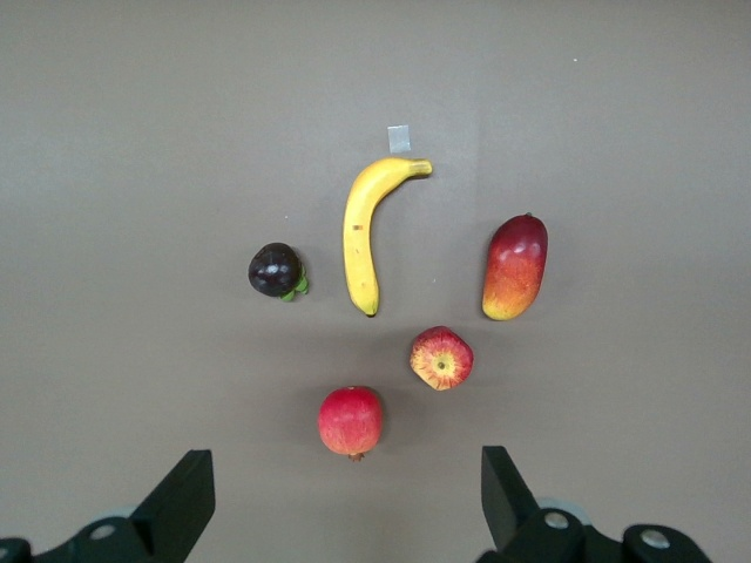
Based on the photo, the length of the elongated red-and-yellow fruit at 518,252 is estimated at 11.5 cm.
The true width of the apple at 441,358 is 7.0 cm.
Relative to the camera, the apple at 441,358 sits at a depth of 50.1 cm.
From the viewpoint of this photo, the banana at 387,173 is 50.7 cm away.
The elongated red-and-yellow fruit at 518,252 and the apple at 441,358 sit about 14.0 cm from each other.
